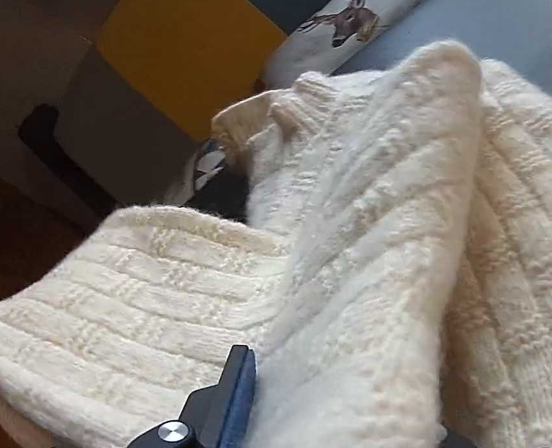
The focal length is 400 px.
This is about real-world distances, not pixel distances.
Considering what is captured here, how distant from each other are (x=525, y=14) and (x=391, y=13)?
1.383 ft

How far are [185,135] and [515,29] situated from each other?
96.0 centimetres

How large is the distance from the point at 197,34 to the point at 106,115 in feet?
1.281

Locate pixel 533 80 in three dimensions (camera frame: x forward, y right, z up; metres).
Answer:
(0.187, 0.149, 0.088)

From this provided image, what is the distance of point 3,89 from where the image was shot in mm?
1189

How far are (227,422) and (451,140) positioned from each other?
113 millimetres

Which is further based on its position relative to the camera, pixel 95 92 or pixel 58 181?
pixel 58 181

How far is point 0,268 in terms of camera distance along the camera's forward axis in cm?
127.1

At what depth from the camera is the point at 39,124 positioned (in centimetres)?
122.2

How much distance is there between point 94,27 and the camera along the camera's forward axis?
110.1 centimetres

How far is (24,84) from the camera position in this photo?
119.3 centimetres

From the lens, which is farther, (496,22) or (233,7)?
(233,7)

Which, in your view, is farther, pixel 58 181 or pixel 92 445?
pixel 58 181

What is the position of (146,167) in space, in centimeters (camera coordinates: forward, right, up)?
(116.7, -39.7, 17.7)

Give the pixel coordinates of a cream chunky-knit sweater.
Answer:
(537, 252)

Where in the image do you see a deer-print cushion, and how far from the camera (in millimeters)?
(363, 7), 627 millimeters

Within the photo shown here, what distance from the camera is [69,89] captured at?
108.3 cm

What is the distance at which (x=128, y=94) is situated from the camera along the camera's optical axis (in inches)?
40.44

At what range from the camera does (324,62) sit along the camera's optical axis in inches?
26.54
